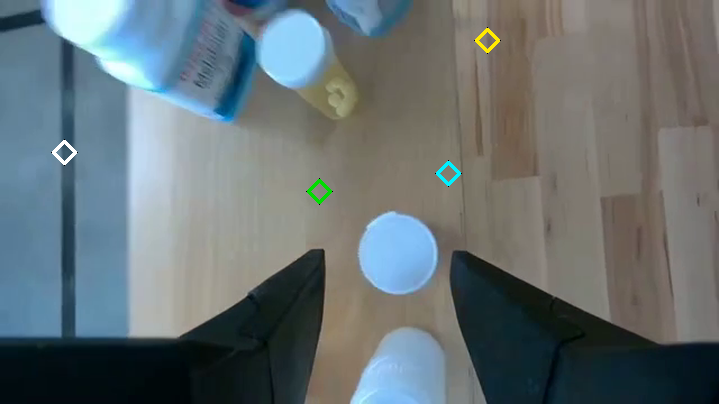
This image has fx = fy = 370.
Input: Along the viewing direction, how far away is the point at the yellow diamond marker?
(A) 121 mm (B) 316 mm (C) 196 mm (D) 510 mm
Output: (B)
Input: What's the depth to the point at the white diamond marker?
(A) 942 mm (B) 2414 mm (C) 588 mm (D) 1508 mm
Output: (D)
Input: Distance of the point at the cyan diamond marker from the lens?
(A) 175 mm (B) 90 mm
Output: (A)
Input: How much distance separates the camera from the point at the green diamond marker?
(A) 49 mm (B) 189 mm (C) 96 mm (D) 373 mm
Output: (B)
